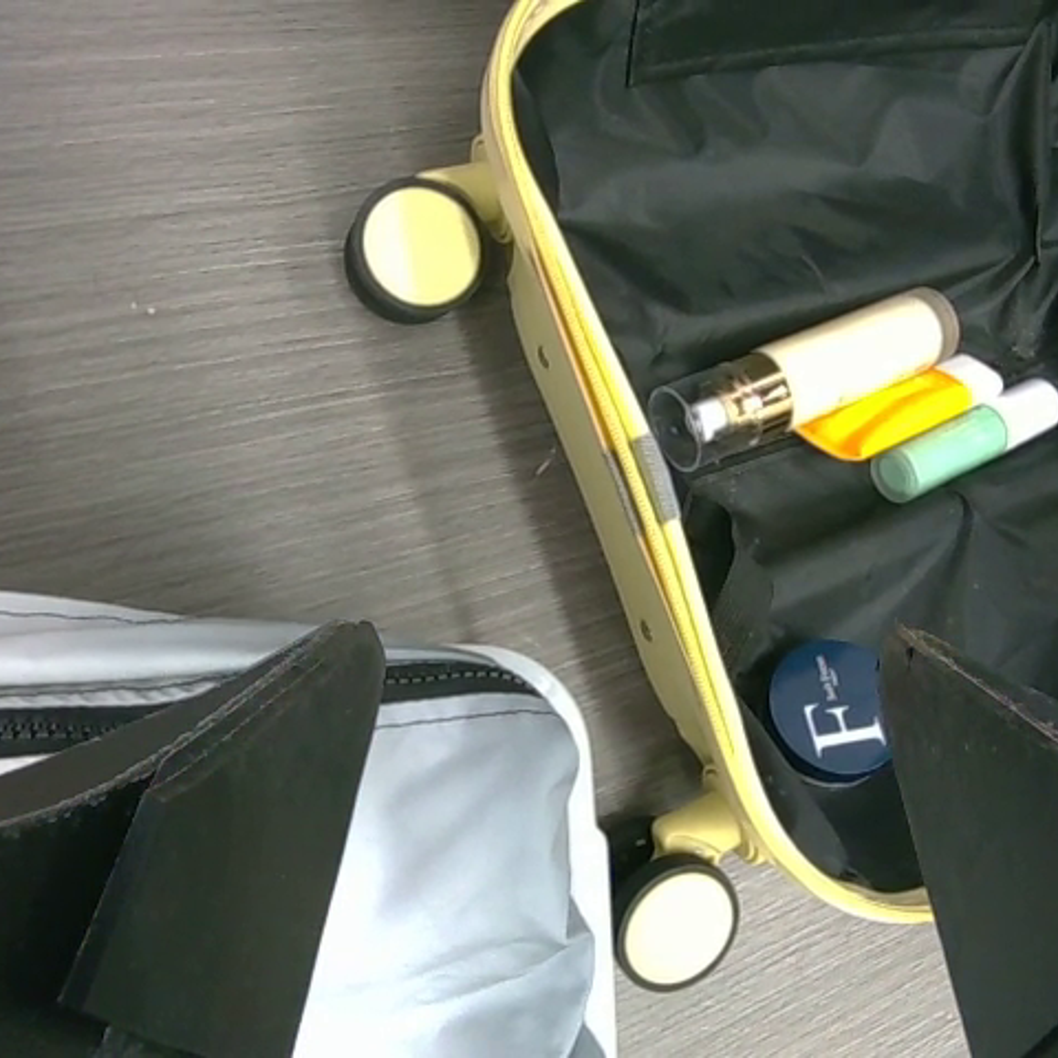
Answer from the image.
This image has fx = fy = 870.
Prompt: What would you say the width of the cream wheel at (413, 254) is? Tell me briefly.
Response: Approximately 59mm.

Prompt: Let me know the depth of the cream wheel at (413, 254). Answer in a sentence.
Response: It's roughly 346mm from the lens.

